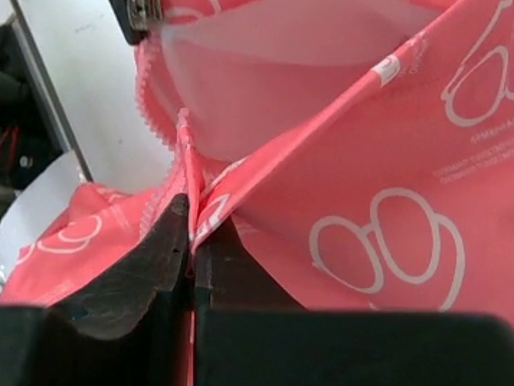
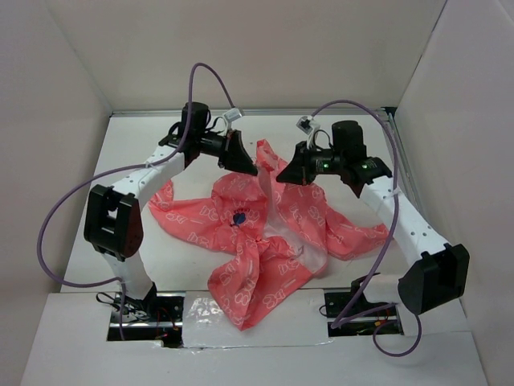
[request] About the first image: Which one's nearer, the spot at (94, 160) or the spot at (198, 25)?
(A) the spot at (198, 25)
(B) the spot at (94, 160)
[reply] A
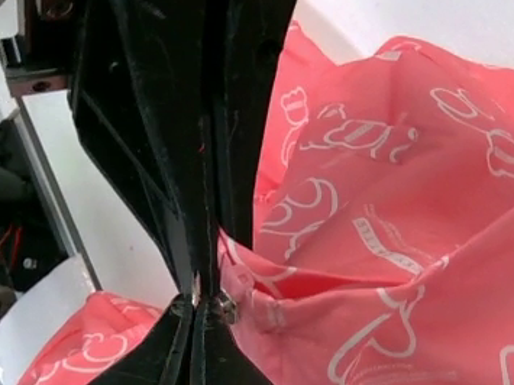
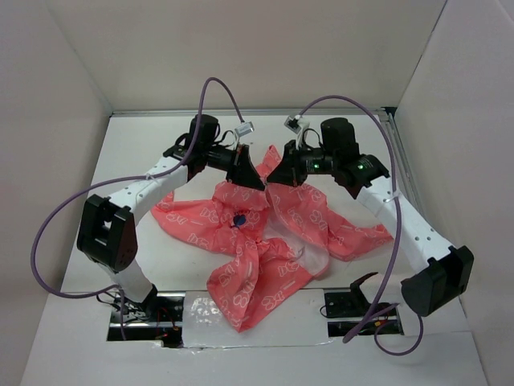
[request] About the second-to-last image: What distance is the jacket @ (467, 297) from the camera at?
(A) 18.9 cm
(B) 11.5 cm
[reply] A
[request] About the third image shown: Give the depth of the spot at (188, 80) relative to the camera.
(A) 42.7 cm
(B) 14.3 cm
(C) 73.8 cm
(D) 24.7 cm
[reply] B
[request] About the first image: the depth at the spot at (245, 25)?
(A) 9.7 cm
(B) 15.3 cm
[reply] B
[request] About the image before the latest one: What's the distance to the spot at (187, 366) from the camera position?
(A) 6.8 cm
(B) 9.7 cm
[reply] B
